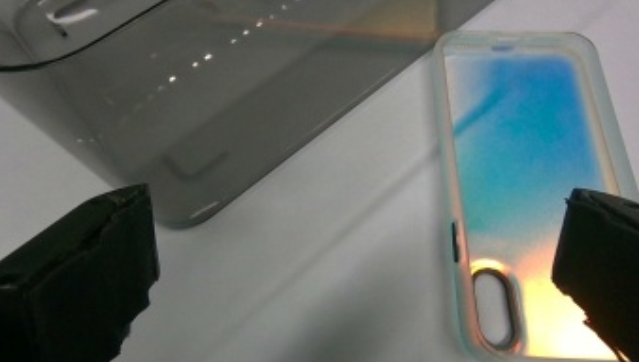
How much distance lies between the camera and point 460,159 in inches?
6.92

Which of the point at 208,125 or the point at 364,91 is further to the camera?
the point at 364,91

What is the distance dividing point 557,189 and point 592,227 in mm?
103

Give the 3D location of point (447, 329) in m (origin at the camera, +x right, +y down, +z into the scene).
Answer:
(0.046, 0.054, 0.148)

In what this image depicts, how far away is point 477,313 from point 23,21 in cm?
25.8

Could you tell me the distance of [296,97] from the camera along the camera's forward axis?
171 millimetres

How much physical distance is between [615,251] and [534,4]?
0.183 metres

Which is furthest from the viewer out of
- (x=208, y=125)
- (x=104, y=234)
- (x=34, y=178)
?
(x=34, y=178)

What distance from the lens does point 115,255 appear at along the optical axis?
0.072 meters

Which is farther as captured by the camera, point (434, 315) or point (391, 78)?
point (391, 78)

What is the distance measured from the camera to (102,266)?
0.223 feet

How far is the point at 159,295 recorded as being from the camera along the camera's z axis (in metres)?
0.154

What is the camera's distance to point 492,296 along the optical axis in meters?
0.152

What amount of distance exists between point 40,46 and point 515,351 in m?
0.254

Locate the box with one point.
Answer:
[200, 65]

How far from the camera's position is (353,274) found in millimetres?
157

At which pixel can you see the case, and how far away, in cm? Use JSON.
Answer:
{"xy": [521, 166], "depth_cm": 17.4}

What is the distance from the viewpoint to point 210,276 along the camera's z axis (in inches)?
6.18

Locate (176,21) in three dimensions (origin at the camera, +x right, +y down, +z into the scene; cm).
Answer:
(-3.1, -3.5, 9.0)
